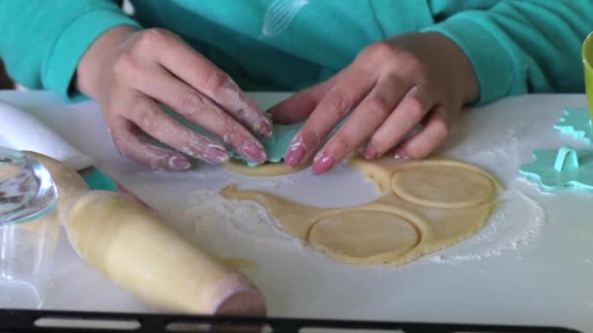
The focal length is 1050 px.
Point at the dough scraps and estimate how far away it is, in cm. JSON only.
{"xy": [394, 215], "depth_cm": 83.9}
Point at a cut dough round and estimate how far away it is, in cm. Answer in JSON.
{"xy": [364, 237], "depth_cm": 80.6}
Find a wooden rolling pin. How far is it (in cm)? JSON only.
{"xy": [147, 251], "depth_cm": 70.0}
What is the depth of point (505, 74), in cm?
106.5
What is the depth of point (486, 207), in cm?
84.7
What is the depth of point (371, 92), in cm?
94.8
